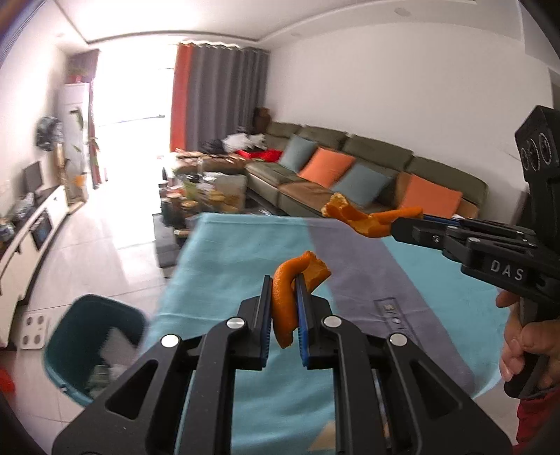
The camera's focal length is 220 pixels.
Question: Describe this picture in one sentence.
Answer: Black gripper jaws are held over a table in a bright living room, with curled orange pieces that look like peel at the jaws, a long sofa with cushions behind the table, and an open bin on the tiled floor.

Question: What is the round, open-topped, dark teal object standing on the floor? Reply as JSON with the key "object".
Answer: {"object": "trash bin"}

Question: Is the curled orange peel near x=291, y=298 less than 5 cm from the camera? Return a boolean.
Answer: False

Question: From this vantage point, how far off is the white floor tiles near x=116, y=238? Measure in centimeters. Roughly is fine. Number only.
Answer: 152

Question: Give me the depth of the surface at x=285, y=106. Measure in centimeters. Roughly is fine. Number only.
Answer: 301

